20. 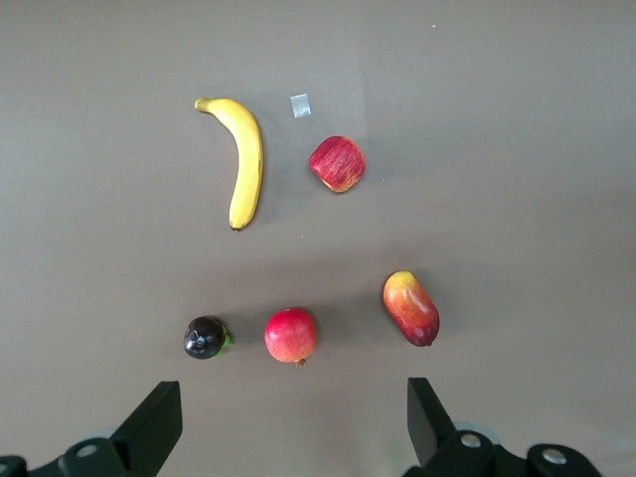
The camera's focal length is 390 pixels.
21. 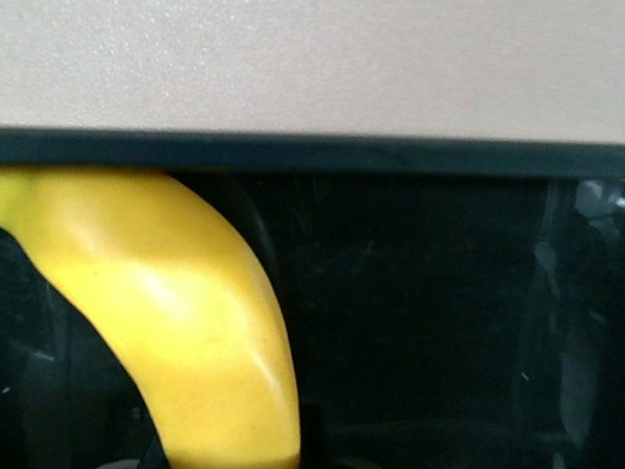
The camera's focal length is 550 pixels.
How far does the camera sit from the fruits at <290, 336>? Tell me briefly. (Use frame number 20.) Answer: Roughly 54.5 cm from the viewpoint.
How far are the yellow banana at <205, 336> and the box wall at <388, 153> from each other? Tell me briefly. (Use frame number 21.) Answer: Close to 6.4 cm.
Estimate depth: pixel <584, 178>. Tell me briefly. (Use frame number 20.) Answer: 57.3 cm.
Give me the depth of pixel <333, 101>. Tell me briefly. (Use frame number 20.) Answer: It's about 55.3 cm away.
